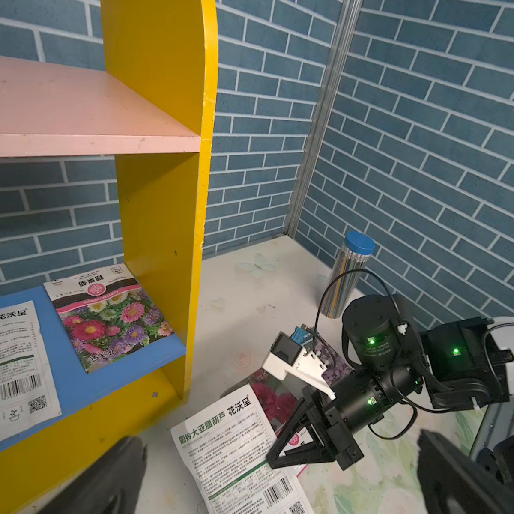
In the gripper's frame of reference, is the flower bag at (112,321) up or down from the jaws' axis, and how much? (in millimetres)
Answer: Down by 145 mm.
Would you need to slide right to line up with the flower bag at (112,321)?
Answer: No.
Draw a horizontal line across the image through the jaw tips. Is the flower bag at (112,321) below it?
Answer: No.
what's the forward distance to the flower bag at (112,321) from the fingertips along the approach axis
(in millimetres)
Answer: About 267 mm.
